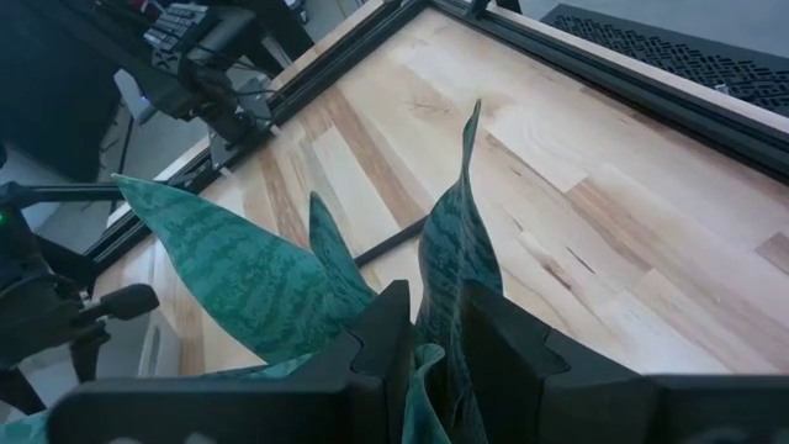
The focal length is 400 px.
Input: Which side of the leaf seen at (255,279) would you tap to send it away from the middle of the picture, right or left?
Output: Right
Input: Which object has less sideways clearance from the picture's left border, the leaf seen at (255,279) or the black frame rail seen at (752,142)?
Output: The leaf
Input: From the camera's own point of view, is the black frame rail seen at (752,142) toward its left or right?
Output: Right
